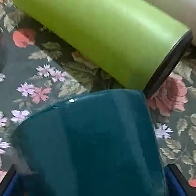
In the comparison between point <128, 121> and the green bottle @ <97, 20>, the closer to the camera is point <128, 121>.
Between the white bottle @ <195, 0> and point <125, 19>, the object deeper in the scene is the white bottle @ <195, 0>.
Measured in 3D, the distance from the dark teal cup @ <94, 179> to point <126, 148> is 16 mm.
